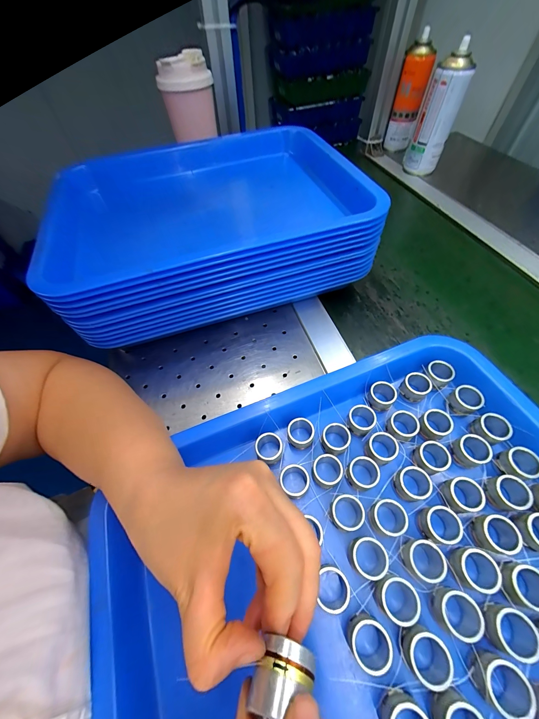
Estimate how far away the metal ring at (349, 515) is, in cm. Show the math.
Edges: (347, 494), (347, 532)
Real size ≈ 3.1 cm
Apparent size = 532 − 494 = 38 px
Focal length ≈ 270 px
Distance from the camera = focal length × real size ÷ apparent size = 270 × 3.1 ÷ 38 = 22.0 cm
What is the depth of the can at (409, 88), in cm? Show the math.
Edges: (428, 24), (396, 151)
Real size ≈ 28.5 cm
Apparent size = √((428 − 396)² + (151 − 24)²) = 131 px
Distance from the camera = focal length × real size ÷ apparent size = 270 × 28.5 ÷ 131 = 58.7 cm
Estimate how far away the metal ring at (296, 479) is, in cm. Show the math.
Edges: (294, 464), (294, 499)
Real size ≈ 3.0 cm
Apparent size = 499 − 464 = 35 px
Distance from the camera = focal length × real size ÷ apparent size = 270 × 3.0 ÷ 35 = 23.1 cm
